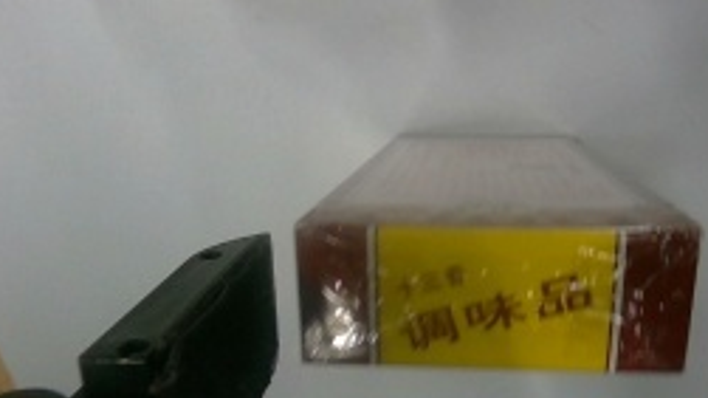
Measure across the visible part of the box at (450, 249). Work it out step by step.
True size ≈ 5.7 cm
Edges: (296, 245), (694, 257)
Apparent size = √((694 - 296)² + (257 - 245)²) = 398 px
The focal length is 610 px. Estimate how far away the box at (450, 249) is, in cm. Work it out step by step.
Distance from the camera = focal length × true size / apparent size = 610 × 5.7 / 398 = 8.7 cm
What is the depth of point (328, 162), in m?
0.209
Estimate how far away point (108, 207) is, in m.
0.217
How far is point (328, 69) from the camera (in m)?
0.200
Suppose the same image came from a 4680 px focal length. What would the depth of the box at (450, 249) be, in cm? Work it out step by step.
Distance from the camera = focal length × true size / apparent size = 4680 × 5.7 / 398 = 67.0 cm
